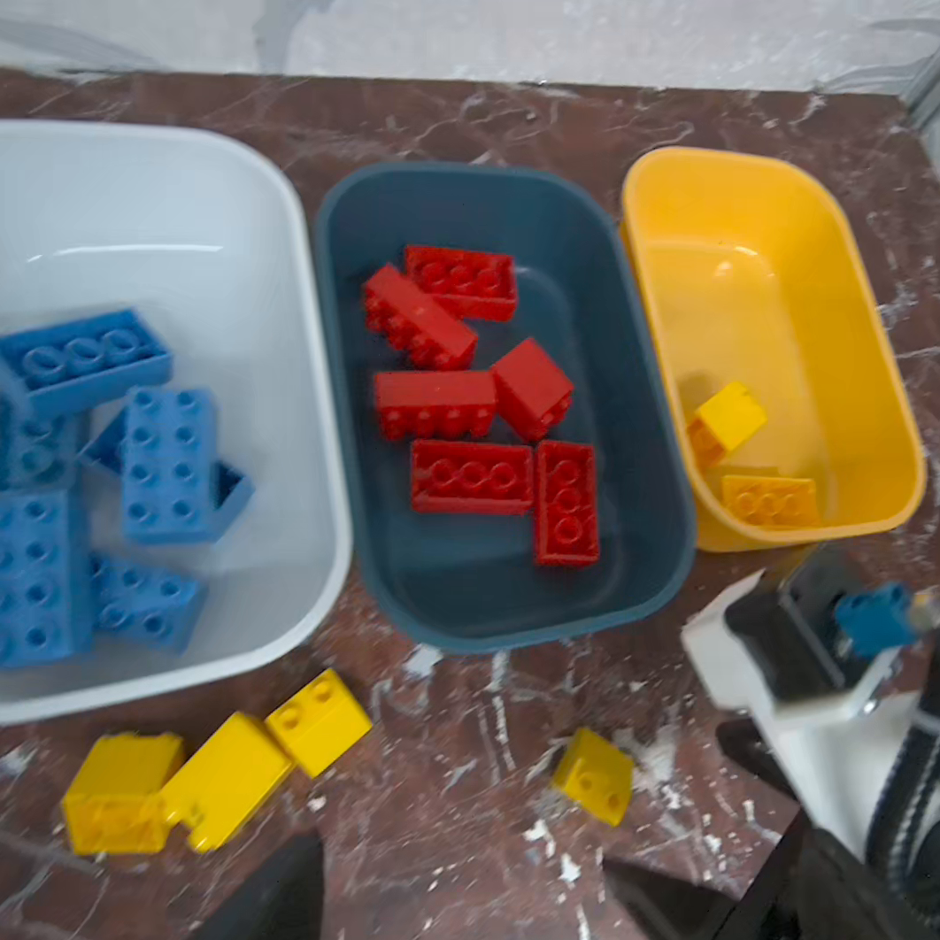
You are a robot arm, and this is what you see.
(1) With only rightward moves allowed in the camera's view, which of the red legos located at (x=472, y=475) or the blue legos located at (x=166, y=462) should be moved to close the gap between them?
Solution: the blue legos
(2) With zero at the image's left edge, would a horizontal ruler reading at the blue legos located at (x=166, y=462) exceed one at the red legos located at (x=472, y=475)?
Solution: no
